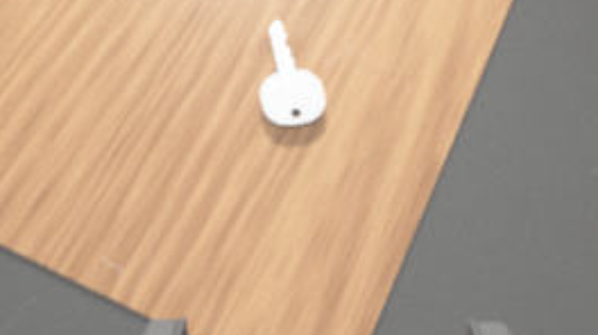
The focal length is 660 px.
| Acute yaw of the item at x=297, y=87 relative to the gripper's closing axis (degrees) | 79 degrees |
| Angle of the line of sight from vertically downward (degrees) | 26 degrees |
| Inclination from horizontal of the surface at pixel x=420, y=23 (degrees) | 0 degrees |
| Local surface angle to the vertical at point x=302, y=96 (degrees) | 90 degrees |
